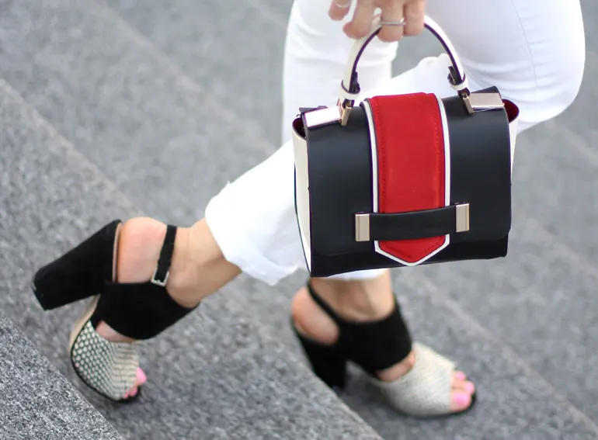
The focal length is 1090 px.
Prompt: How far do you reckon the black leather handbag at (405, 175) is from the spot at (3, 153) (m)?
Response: 0.63 meters

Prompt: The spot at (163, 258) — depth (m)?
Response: 1.27 meters

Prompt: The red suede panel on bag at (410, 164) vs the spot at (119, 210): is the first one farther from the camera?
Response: no

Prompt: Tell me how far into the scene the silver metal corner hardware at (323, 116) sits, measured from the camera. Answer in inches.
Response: 42 inches

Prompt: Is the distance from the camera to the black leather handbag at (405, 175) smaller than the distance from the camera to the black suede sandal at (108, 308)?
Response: yes

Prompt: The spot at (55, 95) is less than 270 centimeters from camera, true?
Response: yes

